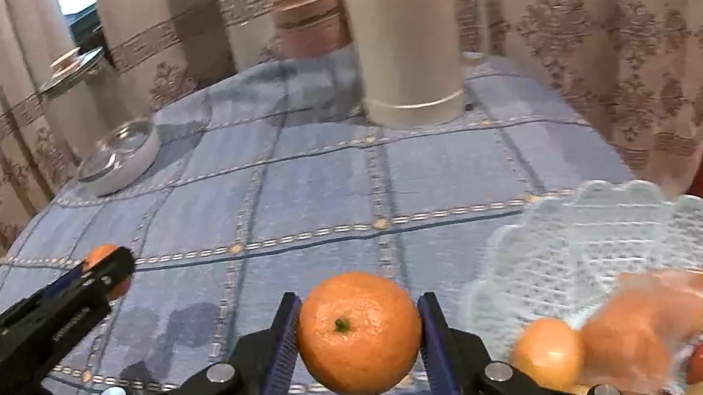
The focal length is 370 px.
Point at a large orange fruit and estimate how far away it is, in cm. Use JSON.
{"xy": [358, 333], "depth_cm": 9.8}
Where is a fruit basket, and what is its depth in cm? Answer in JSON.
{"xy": [558, 263], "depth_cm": 20.5}
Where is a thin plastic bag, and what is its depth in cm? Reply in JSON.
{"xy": [654, 311], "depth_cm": 12.7}
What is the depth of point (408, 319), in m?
0.104
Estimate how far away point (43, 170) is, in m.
0.557
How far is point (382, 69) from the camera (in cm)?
37.5
